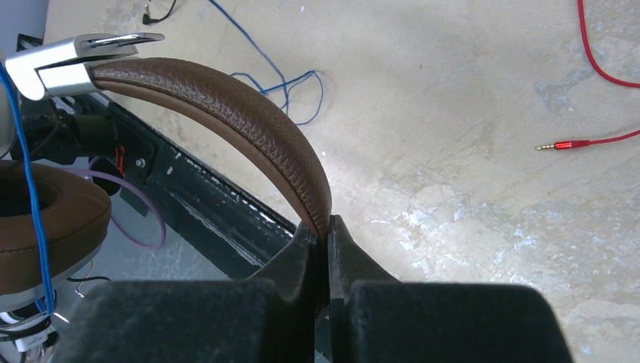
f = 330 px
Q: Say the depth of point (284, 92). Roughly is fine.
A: 39 centimeters
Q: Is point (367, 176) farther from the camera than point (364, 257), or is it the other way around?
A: point (367, 176)
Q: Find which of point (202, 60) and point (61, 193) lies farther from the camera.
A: point (202, 60)
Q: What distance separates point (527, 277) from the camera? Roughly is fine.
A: 31 centimeters
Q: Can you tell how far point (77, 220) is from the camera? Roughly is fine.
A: 16 centimeters
